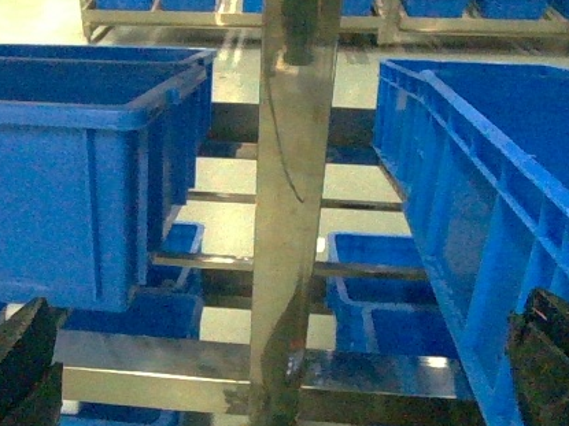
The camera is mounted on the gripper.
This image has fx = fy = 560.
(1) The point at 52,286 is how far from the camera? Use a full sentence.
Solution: The distance between the lens and the point at 52,286 is 449 mm.
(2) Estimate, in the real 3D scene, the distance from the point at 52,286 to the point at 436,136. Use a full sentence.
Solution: The point at 52,286 and the point at 436,136 are 386 mm apart.
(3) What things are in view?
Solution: Blue bins, a metal rack with a post, dark gripper fingers
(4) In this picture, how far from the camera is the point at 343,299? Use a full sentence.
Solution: In camera coordinates, the point at 343,299 has a depth of 976 mm.
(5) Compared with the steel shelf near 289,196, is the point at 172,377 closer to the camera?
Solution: no
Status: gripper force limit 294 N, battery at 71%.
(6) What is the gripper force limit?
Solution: The gripper force limit is 294 N.
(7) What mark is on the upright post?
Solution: A thin, dark, curved line runs down the upper part of the post.
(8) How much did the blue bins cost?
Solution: Can't tell from the photo
